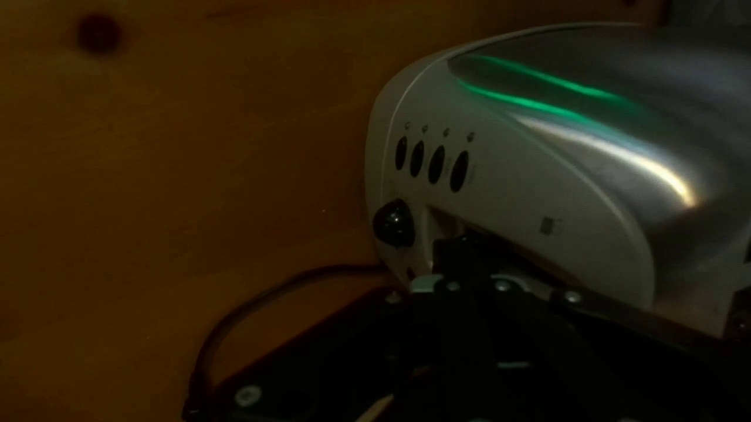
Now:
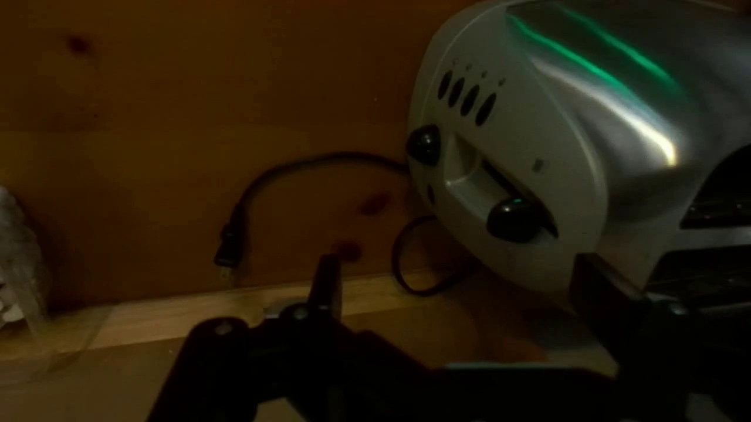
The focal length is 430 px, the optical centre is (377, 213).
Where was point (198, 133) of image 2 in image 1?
[131, 305]
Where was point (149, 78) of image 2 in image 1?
[58, 262]
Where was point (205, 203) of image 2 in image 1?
[160, 379]
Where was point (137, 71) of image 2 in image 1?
[41, 259]
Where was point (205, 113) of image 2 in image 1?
[134, 281]
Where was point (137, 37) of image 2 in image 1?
[32, 223]
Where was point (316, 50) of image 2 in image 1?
[246, 179]
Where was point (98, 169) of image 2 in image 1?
[16, 383]
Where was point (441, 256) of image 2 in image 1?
hidden
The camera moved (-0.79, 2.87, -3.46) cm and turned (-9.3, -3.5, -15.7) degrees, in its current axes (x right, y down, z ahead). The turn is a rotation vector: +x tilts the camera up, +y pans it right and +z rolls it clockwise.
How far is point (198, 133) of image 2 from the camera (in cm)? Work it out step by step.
Match in image 1: (131, 305)
Lens distortion: small
With the camera's turn undone = (131, 305) rotated by (9.3, 3.5, 15.7) degrees = (161, 170)
Parallax in x = 161 - 198 = -37 px
Pixels from centre = 161 - 377 = -216 px
Depth = (focal length · move right - pixels from centre · move ahead) / parallax = (430 · (-0.79) - (-216) · (-3.46)) / (-37) = (-339.7 - 747.36) / (-37) = -1087.06 / (-37) = 29.4 cm
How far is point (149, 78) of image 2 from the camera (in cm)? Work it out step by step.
Match in image 1: (58, 262)
Lens distortion: small
With the camera's turn undone = (58, 262) rotated by (9.3, 3.5, 15.7) degrees = (102, 110)
Parallax in x = 102 - 149 = -47 px
Pixels from centre = 102 - 377 = -275 px
Depth = (focal length · move right - pixels from centre · move ahead) / parallax = (430 · (-0.79) - (-275) · (-3.46)) / (-47) = (-339.7 - 951.5) / (-47) = -1291.2 / (-47) = 27.5 cm
